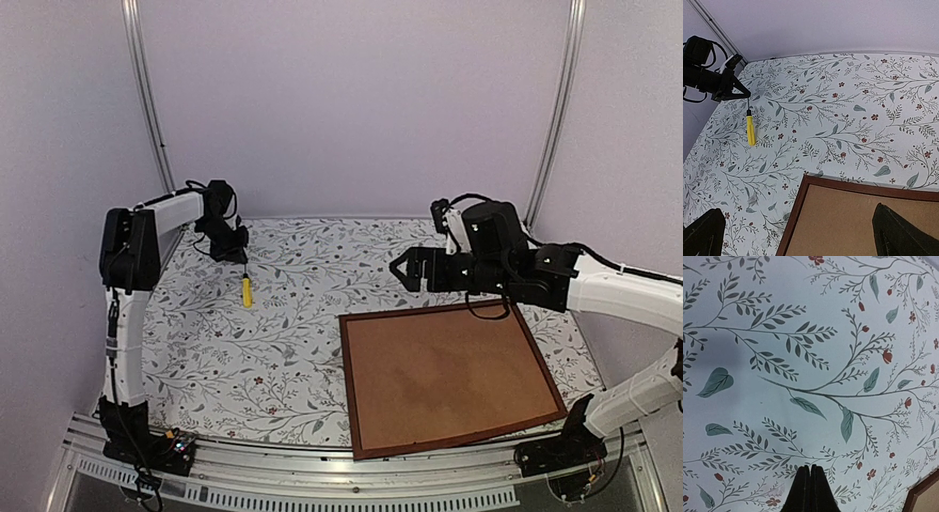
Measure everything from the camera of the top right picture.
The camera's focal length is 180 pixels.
Input: How far must you still advance to be level with the screwdriver at (751, 130)?
Output: 382 mm.
Input: The screwdriver at (751, 130) sits on which side of the fingers, left or right?
Output: Left.
